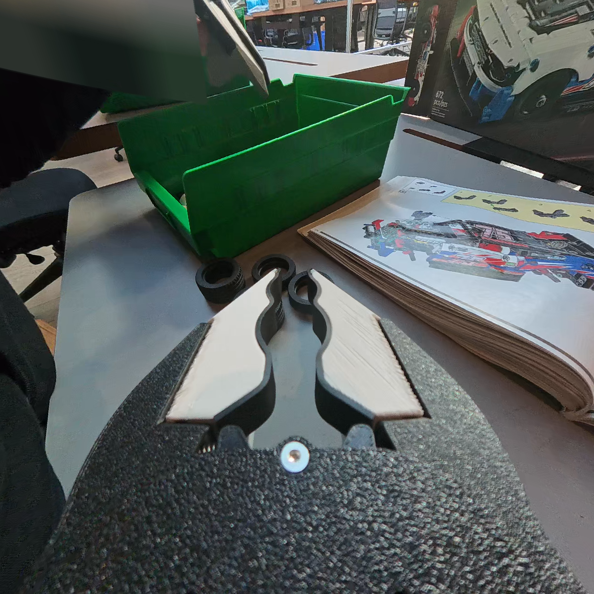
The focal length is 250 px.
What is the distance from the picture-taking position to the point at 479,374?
174 millimetres

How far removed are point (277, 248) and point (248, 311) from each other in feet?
0.628

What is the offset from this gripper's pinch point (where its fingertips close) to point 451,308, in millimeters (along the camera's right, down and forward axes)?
(110, 22, 23)

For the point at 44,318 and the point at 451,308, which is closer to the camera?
the point at 451,308

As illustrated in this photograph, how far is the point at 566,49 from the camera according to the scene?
0.309m

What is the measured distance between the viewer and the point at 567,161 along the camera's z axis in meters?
0.342

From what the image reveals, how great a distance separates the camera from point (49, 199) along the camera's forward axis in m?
0.896

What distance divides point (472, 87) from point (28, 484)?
0.690 meters

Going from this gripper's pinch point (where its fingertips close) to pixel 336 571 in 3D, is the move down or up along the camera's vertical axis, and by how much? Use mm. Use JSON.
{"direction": "down", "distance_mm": 56}

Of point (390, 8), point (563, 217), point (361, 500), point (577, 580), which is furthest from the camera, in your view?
point (390, 8)

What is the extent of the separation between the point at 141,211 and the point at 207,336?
36.5cm

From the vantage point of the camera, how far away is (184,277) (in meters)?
0.265

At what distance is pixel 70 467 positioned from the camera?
159mm

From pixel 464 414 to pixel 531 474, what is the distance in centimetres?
13.3

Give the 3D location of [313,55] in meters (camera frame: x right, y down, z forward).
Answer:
(0.049, -0.717, 0.740)

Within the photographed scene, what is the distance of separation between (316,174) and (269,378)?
10.08 inches

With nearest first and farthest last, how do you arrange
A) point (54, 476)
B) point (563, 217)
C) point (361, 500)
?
point (361, 500) < point (54, 476) < point (563, 217)

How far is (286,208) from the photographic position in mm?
277

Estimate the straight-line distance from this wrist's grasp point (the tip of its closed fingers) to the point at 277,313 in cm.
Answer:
5.6

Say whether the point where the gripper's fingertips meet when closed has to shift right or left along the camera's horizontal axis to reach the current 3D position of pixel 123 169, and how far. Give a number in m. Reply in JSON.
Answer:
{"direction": "left", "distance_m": 1.587}

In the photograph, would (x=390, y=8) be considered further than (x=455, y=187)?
Yes

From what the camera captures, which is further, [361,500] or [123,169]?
[123,169]

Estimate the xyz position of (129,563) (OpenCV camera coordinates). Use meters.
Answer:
(-0.026, 0.041, 0.039)

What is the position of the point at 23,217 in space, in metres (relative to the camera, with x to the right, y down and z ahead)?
(-0.898, -0.262, 0.818)

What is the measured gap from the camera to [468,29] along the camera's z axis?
15.21 inches

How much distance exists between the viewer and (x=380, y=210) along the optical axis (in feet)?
0.949

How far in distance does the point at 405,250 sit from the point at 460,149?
13.11 inches
